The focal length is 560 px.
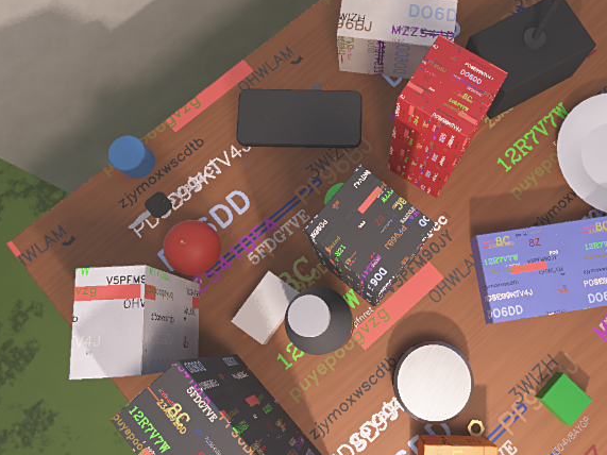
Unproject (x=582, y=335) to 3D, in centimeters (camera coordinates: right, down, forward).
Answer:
(31.4, 12.2, 60.1)

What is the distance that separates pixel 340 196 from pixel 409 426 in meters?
0.296

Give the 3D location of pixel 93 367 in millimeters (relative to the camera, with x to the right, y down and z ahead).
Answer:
(-171, 115, 484)

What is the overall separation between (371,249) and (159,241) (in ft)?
1.035

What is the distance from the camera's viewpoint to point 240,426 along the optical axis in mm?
439

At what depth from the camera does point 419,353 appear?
0.583 m

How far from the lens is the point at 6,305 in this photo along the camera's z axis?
4.438ft

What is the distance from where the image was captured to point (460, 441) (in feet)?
1.827

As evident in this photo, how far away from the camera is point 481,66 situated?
0.463 metres

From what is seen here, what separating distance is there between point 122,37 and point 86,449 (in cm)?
86.9

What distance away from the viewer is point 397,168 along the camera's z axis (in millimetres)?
638

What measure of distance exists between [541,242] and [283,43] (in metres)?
0.397

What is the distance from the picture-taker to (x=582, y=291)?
57.4 centimetres

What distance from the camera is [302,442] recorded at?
57.1 centimetres

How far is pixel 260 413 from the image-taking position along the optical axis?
52.4cm

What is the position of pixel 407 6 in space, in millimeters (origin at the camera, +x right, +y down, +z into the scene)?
(116, -246, 611)
